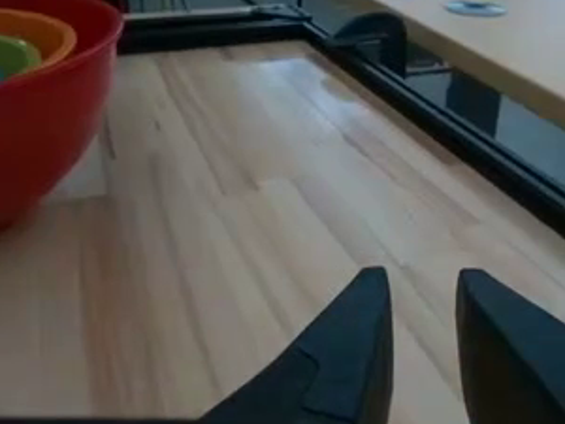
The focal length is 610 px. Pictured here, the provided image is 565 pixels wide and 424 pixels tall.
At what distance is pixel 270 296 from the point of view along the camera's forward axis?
32.9 centimetres

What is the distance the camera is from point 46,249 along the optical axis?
37.3 cm

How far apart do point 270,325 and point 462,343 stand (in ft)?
0.723

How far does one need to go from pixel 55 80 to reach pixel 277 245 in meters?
0.149

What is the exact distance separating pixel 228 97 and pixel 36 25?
19.2 centimetres

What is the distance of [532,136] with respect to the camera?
0.484 metres

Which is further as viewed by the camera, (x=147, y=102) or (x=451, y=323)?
(x=147, y=102)

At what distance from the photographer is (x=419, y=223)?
383mm

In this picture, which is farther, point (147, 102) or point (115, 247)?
point (147, 102)

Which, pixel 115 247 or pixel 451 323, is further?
pixel 115 247

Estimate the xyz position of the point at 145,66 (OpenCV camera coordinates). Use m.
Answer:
(-0.140, -0.152, 0.652)

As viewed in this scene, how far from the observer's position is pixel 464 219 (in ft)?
1.261

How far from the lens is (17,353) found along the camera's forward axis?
11.89 inches

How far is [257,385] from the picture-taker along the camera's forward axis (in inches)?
2.60

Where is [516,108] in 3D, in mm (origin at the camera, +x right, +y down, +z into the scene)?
(219, -96, 540)

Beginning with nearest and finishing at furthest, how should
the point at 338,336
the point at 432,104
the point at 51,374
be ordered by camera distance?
the point at 338,336
the point at 51,374
the point at 432,104

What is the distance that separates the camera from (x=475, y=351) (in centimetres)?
8.7

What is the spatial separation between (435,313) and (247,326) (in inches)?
3.80

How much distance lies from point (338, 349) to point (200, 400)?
21.3 cm

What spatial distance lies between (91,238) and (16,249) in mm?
41

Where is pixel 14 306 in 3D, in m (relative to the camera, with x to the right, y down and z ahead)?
(-0.135, 0.048, 0.331)

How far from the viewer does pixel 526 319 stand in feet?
0.261

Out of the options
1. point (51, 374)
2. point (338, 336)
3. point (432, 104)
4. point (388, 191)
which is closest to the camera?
point (338, 336)
